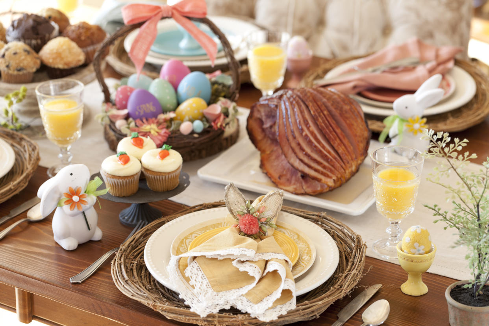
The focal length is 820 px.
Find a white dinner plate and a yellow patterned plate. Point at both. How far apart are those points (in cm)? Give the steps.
White dinner plate: pixel (182, 223), depth ≈ 121.1 cm
Yellow patterned plate: pixel (281, 225), depth ≈ 120.5 cm
Gap in the image plane ≈ 14.6 cm
Depth gap = 121.1 - 120.5 = 0.6 cm
Distance = √(gap in the image plane² + depth gap²) = √(14.6² + 0.6²) = 14.6 cm
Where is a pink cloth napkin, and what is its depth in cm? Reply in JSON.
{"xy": [400, 75], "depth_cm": 165.3}
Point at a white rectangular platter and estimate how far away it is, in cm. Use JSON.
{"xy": [258, 180], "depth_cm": 140.2}
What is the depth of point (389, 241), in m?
1.238
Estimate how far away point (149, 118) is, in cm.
145.6
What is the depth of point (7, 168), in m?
1.345
